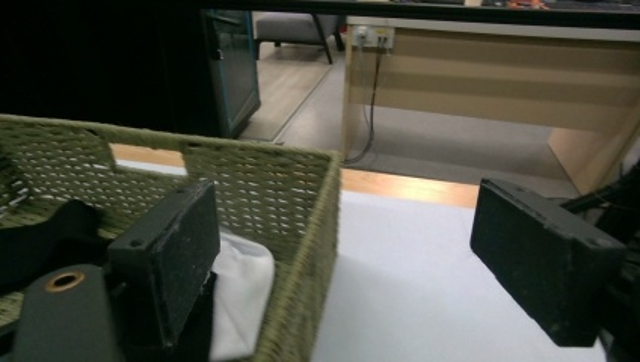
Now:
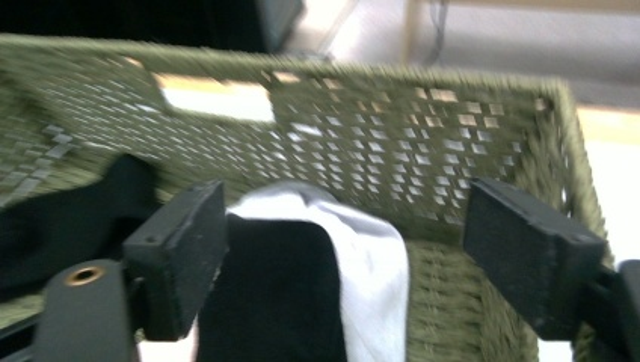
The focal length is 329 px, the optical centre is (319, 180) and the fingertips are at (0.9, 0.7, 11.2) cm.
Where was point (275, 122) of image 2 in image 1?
[188, 176]
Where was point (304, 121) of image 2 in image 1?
[206, 175]
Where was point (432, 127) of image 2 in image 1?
[282, 178]
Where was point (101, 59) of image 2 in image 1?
[72, 132]
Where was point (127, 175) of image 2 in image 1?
[75, 214]
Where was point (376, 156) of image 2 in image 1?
[255, 199]
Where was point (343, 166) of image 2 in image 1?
[235, 207]
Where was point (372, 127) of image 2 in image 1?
[248, 179]
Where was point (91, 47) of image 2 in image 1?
[66, 124]
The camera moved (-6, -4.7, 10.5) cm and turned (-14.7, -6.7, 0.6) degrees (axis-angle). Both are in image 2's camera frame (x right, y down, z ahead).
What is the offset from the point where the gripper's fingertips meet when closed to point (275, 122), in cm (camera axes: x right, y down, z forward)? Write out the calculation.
Match in image 1: (188, 176)
Lens distortion: small
Without the rotation = (188, 176) rotated by (14.7, 6.7, -0.6) degrees = (227, 92)
Disparity in x = 227 − 275 = -48 px
Pixels from centre = 227 − 319 = -92 px
Depth = (focal length × move right − pixels from centre × move ahead) / disparity = (329 × (-6) − (-92) × 10.5) / (-48) = (-1974 − (-966)) / (-48) = -1008 / (-48) = 21.0 cm
Right of the camera = (x − centre x) × depth / focal length = (275 − 319) × 21.0 / 329 = -2.8 cm
Down from the camera = (y − centre y) × depth / focal length = (122 − 180) × 21.0 / 329 = -3.7 cm
From the fingertips = (right, down, depth) − fingertips = (-2.8, -3.7, 21.0) − (0.9, 0.7, 11.2) = (-3.7, -4.4, 9.8) cm
If I closed now, would that point be between the fingertips? no
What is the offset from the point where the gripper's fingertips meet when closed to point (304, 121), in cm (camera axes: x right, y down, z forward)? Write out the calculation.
Match in image 1: (206, 175)
Lens distortion: small
Without the rotation = (206, 175) rotated by (14.7, 6.7, -0.6) degrees = (244, 91)
Disparity in x = 244 − 304 = -60 px
Pixels from centre = 244 − 319 = -75 px
Depth = (focal length × move right − pixels from centre × move ahead) / disparity = (329 × (-6) − (-75) × 10.5) / (-60) = (-1974 − (-787.5)) / (-60) = -1186.5 / (-60) = 19.8 cm
Right of the camera = (x − centre x) × depth / focal length = (304 − 319) × 19.8 / 329 = -0.9 cm
Down from the camera = (y − centre y) × depth / focal length = (121 − 180) × 19.8 / 329 = -3.6 cm
From the fingertips = (right, down, depth) − fingertips = (-0.9, -3.6, 19.8) − (0.9, 0.7, 11.2) = (-1.8, -4.3, 8.6) cm
If I closed now, would that point be between the fingertips? no
